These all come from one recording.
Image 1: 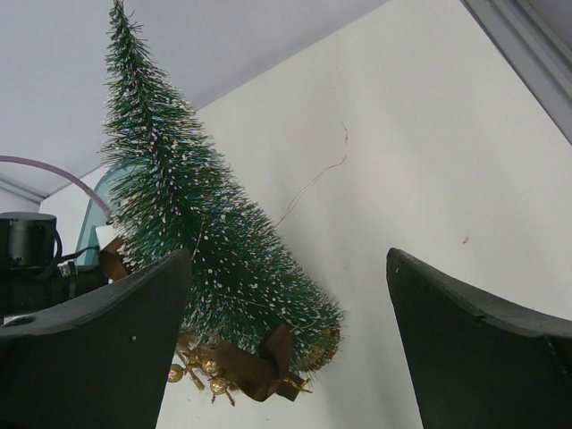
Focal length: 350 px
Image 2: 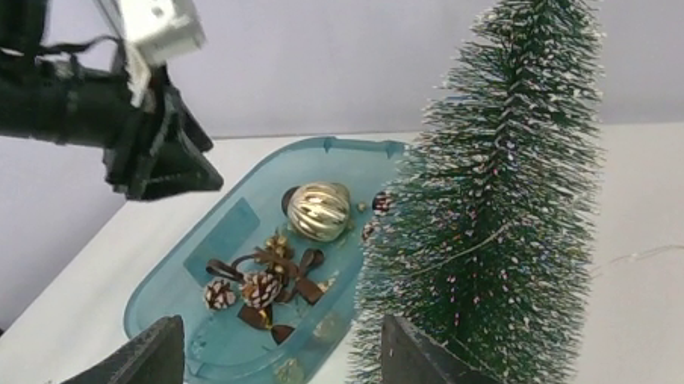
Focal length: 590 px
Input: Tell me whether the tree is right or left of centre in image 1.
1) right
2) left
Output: 2)
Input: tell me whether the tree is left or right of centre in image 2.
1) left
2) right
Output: 2)
